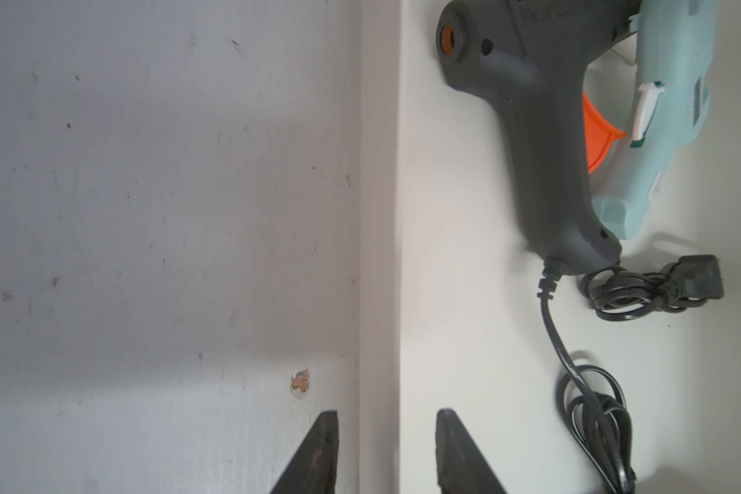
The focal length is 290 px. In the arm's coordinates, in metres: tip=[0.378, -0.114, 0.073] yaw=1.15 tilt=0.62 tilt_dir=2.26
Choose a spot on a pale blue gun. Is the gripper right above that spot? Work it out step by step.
Pale blue gun: at (676, 20)
Going straight down, the gripper lands at: (328, 358)
Error right in the image ≈ 0.159 m
Error up in the image ≈ 0.154 m
Image right, in the arm's axes = (cos(yaw), sin(yaw)) = (cos(1.15), sin(1.15)) = (0.408, 0.913)
Image up, in the arm's axes = (-sin(yaw), cos(yaw)) = (-0.913, 0.408)
Move = error right × image right + error up × image up = 0.159 × (0.408, 0.913) + 0.154 × (-0.913, 0.408) = (-0.076, 0.208) m
New position = tip + move = (0.378, -0.114) + (-0.076, 0.208) = (0.302, 0.094) m
Distance to move = √((-0.076)² + 0.208²) = 0.221 m
Lined up (within 0.02 m)? 0.221 ≥ 0.02, so no
